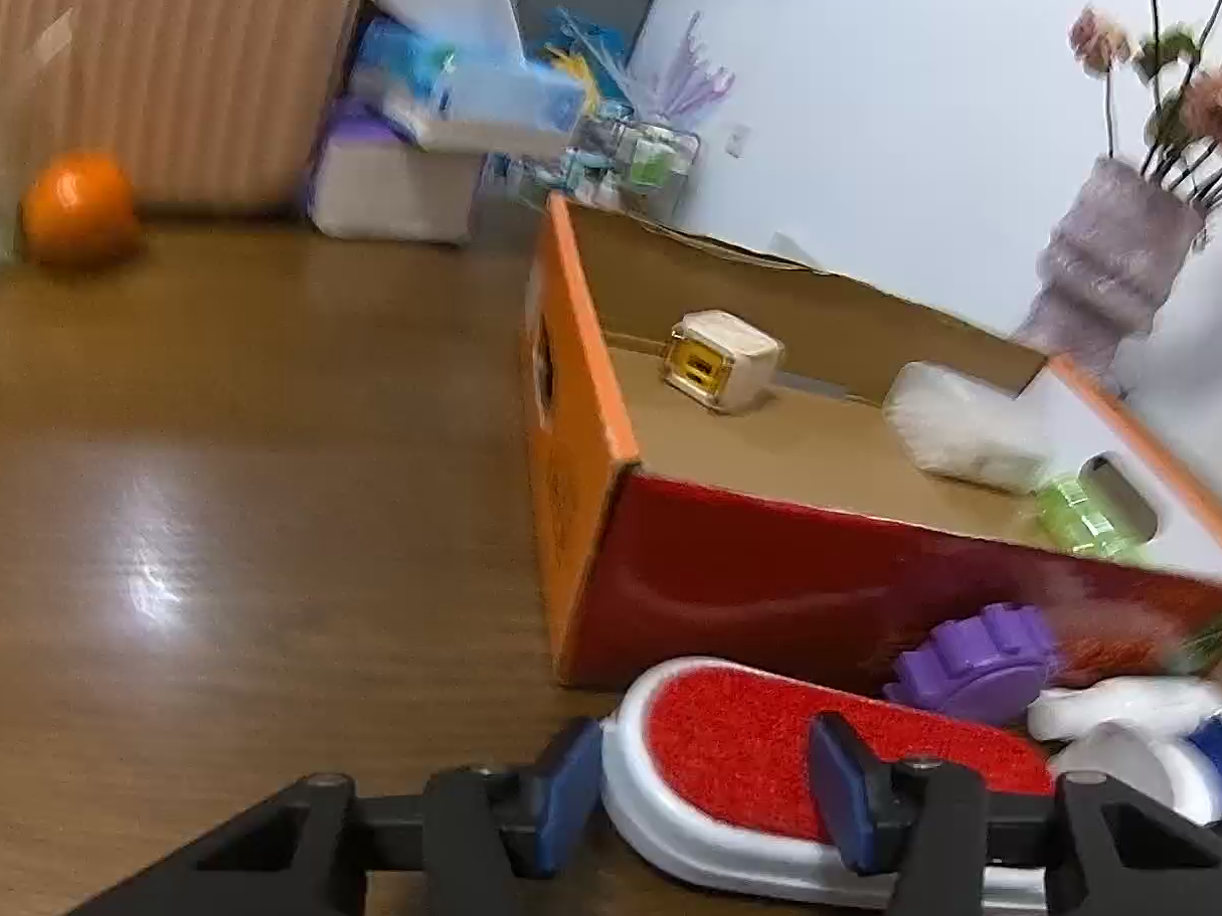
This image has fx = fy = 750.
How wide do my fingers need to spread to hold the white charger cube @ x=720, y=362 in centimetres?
5.5cm
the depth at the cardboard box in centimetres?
17.3cm
